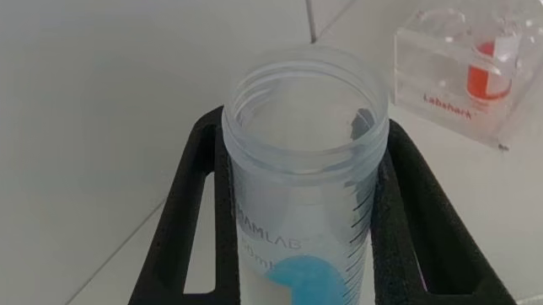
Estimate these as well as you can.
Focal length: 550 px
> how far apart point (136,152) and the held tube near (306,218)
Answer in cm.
approx. 27.4 cm
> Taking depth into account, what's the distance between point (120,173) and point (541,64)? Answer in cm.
approx. 33.1 cm
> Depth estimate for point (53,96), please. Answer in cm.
approx. 29.5 cm
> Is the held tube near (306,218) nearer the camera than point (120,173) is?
yes
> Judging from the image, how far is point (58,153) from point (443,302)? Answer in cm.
approx. 28.0 cm
